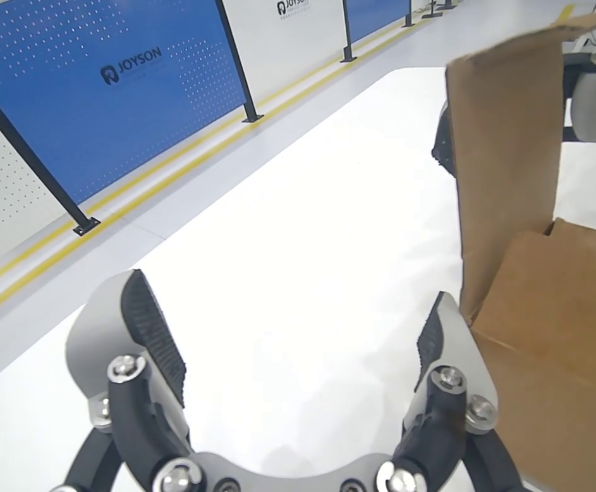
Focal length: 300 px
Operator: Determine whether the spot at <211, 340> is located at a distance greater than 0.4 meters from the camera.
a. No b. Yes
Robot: a. No
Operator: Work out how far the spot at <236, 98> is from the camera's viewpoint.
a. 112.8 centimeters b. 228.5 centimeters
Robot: b. 228.5 centimeters
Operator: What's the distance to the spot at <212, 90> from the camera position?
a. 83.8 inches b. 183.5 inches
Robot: a. 83.8 inches
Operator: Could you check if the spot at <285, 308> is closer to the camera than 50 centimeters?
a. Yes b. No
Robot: a. Yes
